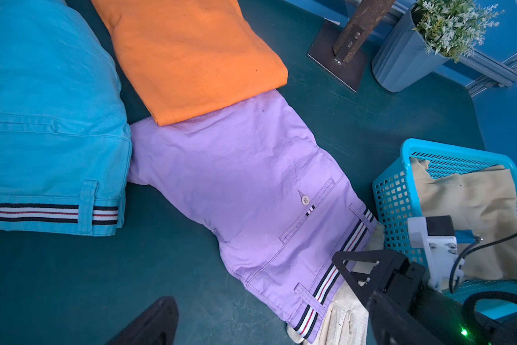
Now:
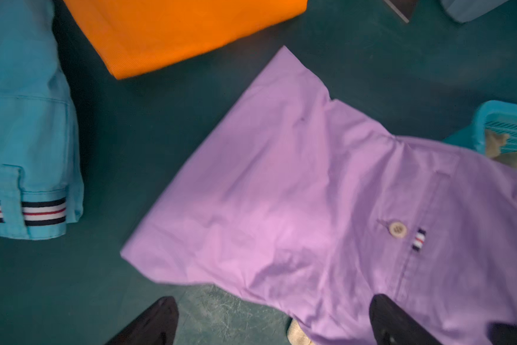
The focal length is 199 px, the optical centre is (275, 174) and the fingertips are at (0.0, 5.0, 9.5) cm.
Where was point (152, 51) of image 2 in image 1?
[184, 108]
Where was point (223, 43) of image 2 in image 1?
[232, 103]
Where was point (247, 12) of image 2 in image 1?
[248, 84]
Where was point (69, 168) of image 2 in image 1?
[125, 185]
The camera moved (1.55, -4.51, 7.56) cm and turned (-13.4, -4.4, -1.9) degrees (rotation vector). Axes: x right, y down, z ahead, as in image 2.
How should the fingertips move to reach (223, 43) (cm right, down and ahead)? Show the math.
Same point in image 1: (232, 103)
Lens distortion: small
Corrected for the turn = (232, 103) rotated by (13.4, 4.4, 1.9) degrees = (247, 45)
Disparity in x = 247 - 223 = 24 px
Pixels from centre = 247 - 275 = -28 px
Depth = (focal length · move right - pixels from centre · move ahead) / disparity = (199 · 1.55 - (-28) · 7.56) / 24 = (308.45 - (-211.68)) / 24 = 520.13 / 24 = 21.7 cm
Right of the camera ≈ -5.7 cm
Down from the camera ≈ -13.4 cm
From the fingertips = (right, down, depth) - fingertips = (-5.7, -13.4, 21.7) - (0.0, 5.0, 9.5) = (-5.7, -18.4, 12.2) cm
Between the fingers? no
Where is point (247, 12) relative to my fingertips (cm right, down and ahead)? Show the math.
Same point in image 1: (248, 84)
Lens distortion: small
Corrected for the turn = (248, 84) rotated by (13.4, 4.4, 1.9) degrees = (265, 20)
Disparity in x = 265 - 247 = 18 px
Pixels from centre = 265 - 275 = -10 px
Depth = (focal length · move right - pixels from centre · move ahead) / disparity = (199 · 1.55 - (-10) · 7.56) / 18 = (308.45 - (-75.6)) / 18 = 384.05 / 18 = 21.3 cm
Right of the camera ≈ -3.0 cm
Down from the camera ≈ -16.3 cm
From the fingertips = (right, down, depth) - fingertips = (-3.0, -16.3, 21.3) - (0.0, 5.0, 9.5) = (-3.0, -21.3, 11.8) cm
Between the fingers? no
